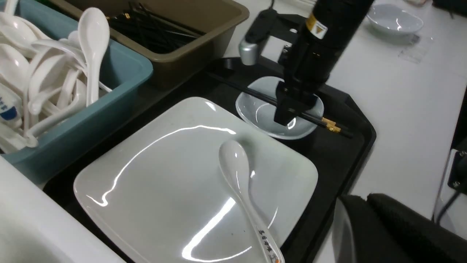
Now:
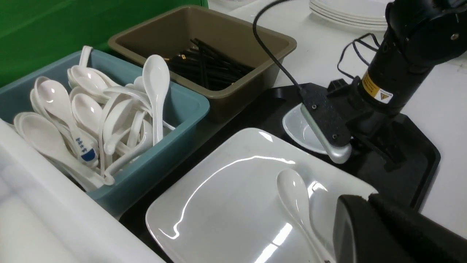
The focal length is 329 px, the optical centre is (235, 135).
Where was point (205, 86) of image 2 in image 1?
[150, 48]
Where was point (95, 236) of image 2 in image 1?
[7, 201]
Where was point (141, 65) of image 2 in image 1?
[77, 19]
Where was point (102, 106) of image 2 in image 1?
[29, 61]
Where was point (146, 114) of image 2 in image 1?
[81, 73]
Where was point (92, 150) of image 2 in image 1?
[13, 108]
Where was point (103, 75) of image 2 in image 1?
[33, 26]
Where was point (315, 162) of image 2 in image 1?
[260, 135]
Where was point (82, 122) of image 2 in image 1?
[4, 77]
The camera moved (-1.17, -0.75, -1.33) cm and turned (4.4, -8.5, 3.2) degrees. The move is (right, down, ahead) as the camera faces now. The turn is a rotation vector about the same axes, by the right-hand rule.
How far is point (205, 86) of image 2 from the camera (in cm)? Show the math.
Match in image 1: (150, 48)
Lens distortion: small
With the camera's turn undone = (150, 48) rotated by (-4.4, 8.5, -3.2) degrees = (198, 80)
Disparity in x = 198 − 205 = -7 px, too small to triangulate
Depth by eye ≈ 62.1 cm
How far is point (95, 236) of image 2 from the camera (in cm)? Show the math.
Match in image 1: (7, 201)
Lens distortion: small
With the camera's turn undone = (7, 201) rotated by (-4.4, 8.5, -3.2) degrees = (74, 232)
Disparity in x = 74 − 95 = -21 px
Pixels from centre = 74 − 235 = -161 px
Depth = (focal length × move right − pixels from centre × move ahead) / disparity = (329 × (-1.17) − (-161) × (-1.33)) / (-21) = (-384.93 − 214.13) / (-21) = -599.06 / (-21) = 28.5 cm
